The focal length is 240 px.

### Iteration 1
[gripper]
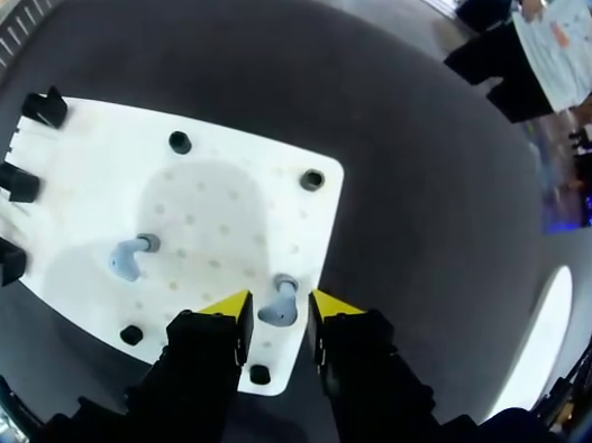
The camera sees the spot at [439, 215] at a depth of 0.163 m.

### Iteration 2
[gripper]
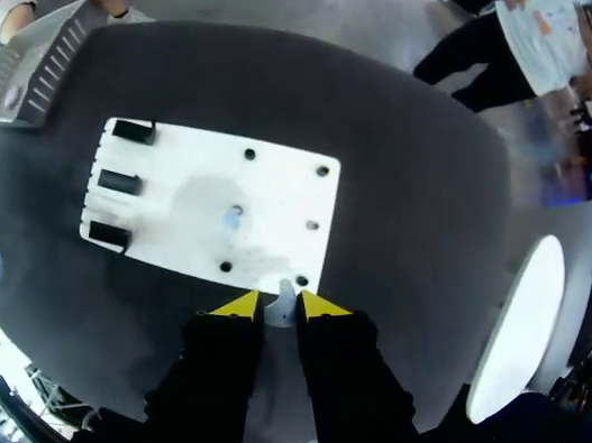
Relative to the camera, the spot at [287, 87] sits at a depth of 0.252 m.
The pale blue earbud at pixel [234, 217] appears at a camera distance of 0.222 m.
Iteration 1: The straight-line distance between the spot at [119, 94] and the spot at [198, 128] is 0.081 m.
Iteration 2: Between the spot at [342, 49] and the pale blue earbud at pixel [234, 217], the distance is 0.271 m.
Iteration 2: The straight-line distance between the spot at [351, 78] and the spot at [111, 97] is 0.325 m.
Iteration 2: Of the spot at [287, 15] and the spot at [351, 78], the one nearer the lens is the spot at [351, 78].
